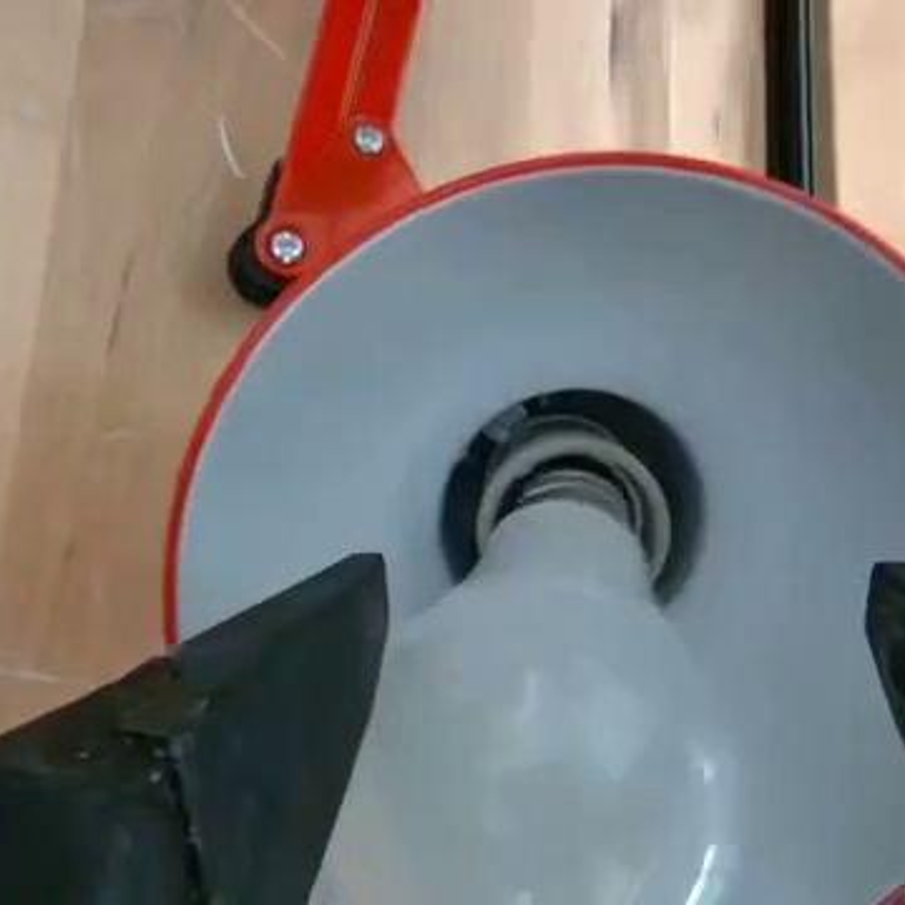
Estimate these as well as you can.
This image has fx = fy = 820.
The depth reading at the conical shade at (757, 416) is 151 mm.
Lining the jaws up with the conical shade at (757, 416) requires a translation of 26 mm right and 10 mm up.
